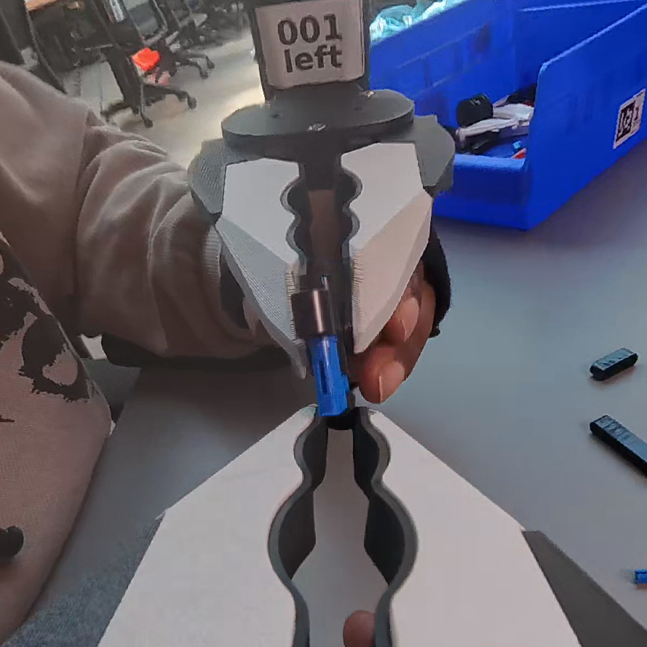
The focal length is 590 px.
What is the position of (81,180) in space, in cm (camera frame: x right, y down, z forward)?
(-14.9, -8.1, 40.7)

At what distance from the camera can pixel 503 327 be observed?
351 mm

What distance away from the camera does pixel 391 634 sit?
68 mm

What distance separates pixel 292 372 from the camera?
367 mm

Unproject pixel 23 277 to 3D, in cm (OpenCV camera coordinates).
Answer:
(-16.4, -2.0, 34.8)

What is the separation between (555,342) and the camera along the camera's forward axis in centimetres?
32.6

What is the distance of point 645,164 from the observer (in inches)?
19.24

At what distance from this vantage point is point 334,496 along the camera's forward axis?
0.266 metres

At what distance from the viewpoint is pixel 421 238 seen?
17.7 cm

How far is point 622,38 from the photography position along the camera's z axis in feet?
1.433

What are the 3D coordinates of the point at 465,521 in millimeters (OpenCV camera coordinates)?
(23, 32, 90)

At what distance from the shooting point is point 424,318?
0.216m
